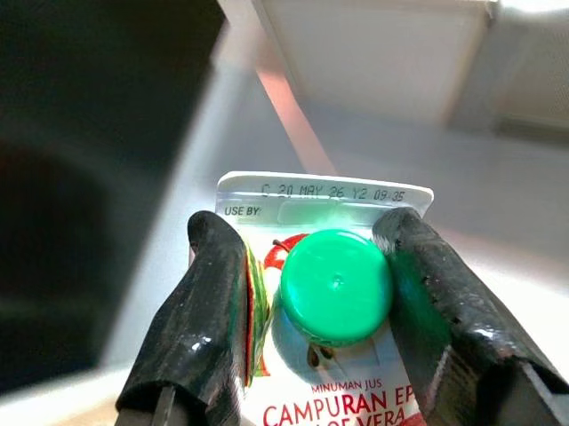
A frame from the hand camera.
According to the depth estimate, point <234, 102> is 78.0 centimetres from the camera.
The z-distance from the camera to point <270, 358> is 8.6 centimetres.
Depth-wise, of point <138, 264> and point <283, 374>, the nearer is point <283, 374>.
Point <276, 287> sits 8.9 centimetres from the camera.
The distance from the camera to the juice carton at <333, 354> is 8.7 centimetres.
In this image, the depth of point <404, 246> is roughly 8.1 centimetres.
